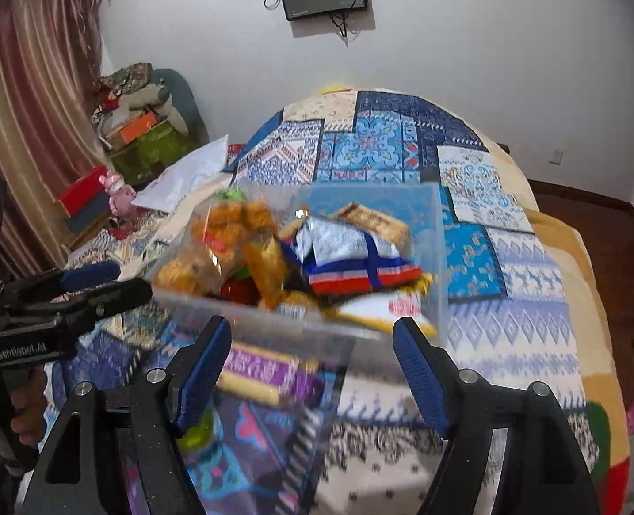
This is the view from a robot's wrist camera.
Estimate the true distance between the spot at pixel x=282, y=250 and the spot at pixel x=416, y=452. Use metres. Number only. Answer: 0.178
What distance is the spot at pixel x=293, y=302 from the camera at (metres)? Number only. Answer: 0.217
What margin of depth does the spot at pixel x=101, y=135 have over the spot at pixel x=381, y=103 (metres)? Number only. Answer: 0.710
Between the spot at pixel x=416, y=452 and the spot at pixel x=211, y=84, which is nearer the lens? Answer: spot at pixel x=416, y=452
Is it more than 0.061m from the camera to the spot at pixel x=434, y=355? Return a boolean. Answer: True
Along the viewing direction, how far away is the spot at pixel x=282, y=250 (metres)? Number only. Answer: 0.206
